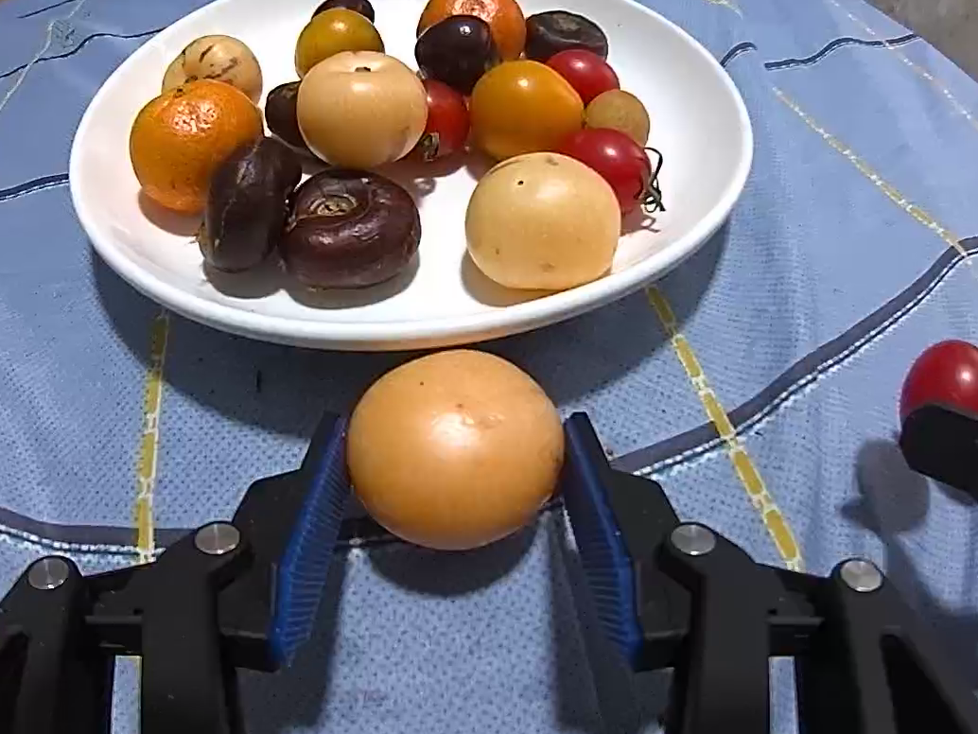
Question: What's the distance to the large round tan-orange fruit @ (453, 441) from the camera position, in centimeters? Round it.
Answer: About 10 centimeters.

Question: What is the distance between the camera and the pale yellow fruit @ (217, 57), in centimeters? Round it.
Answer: About 19 centimeters.

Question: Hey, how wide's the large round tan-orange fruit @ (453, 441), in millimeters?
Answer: About 42 millimeters.

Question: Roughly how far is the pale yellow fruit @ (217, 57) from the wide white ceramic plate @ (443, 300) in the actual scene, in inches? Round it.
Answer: About 5 inches.

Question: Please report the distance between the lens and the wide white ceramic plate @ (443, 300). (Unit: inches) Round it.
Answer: About 6 inches.

